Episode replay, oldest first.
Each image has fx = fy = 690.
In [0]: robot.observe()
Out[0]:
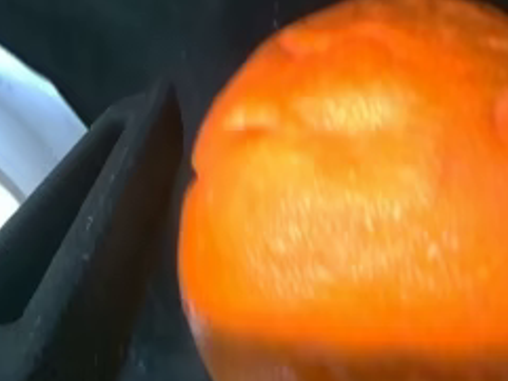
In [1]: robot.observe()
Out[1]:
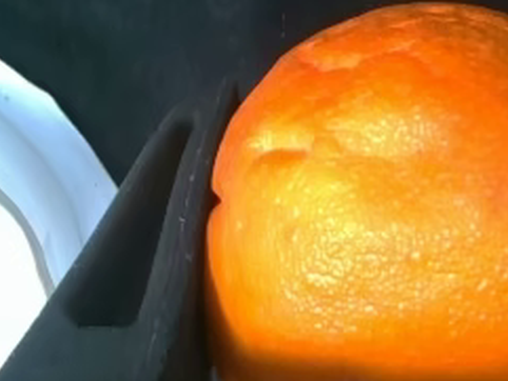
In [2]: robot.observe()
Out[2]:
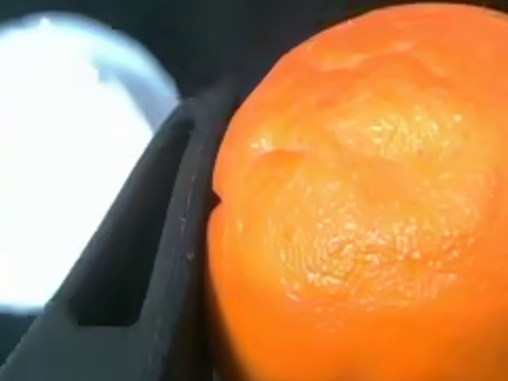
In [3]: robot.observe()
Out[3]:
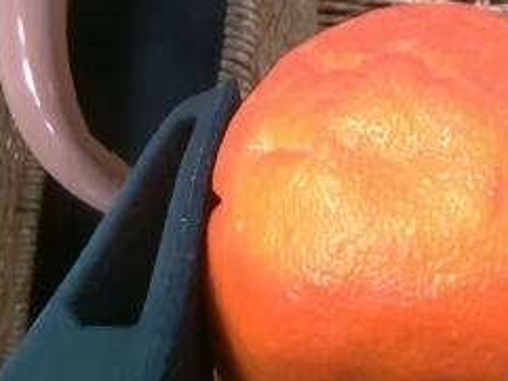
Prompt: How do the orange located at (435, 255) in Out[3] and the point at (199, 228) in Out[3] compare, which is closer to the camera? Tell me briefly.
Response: Looks like the orange located at (435, 255) in Out[3].

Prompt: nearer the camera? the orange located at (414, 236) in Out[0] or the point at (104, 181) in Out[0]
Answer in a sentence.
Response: The nearer one is the orange located at (414, 236) in Out[0].

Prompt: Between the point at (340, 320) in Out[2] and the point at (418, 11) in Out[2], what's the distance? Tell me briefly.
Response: About 47 mm.

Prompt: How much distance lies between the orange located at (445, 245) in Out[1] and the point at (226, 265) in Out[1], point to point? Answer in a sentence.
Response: They're about 28 mm apart.

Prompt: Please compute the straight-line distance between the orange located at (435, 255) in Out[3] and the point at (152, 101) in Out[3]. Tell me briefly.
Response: Close to 196 mm.

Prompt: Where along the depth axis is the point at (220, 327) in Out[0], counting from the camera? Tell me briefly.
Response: Roughly 91 mm.

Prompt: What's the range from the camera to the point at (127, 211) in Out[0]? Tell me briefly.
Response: 103 mm, roughly.

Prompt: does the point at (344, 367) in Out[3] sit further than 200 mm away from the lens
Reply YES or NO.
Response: NO.

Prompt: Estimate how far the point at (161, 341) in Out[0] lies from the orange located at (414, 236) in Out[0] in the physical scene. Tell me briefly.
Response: Straight line: 119 mm.

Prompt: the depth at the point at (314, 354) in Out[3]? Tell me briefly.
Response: About 80 mm from the camera.

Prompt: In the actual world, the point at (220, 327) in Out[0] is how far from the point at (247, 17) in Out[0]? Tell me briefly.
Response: Around 69 mm.

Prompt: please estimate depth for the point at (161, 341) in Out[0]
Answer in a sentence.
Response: The depth is 183 mm.

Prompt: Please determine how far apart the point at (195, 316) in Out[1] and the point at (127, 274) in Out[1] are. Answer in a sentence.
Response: I get 11 mm.

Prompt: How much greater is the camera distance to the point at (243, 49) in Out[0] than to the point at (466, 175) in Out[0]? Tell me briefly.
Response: By about 65 mm.

